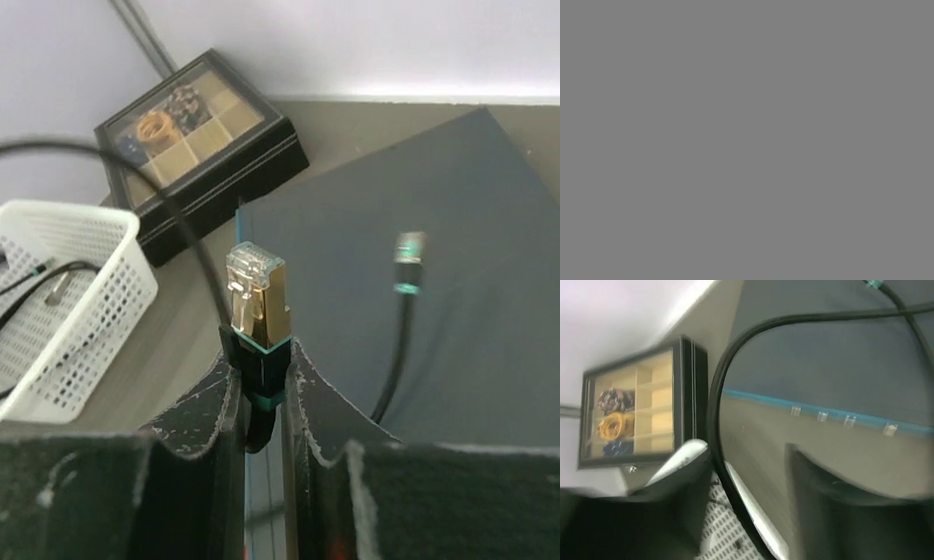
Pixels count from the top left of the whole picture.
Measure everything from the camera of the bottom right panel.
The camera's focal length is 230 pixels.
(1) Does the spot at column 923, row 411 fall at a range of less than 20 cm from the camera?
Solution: no
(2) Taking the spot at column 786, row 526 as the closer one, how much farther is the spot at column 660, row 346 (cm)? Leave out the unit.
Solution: 7.8
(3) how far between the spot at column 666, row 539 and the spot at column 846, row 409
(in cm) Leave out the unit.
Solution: 30.8
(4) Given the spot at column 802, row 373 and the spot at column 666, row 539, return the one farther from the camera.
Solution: spot at column 802, row 373
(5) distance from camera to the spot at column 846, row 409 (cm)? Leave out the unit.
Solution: 32.1
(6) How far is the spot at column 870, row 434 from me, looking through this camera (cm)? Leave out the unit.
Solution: 34.1
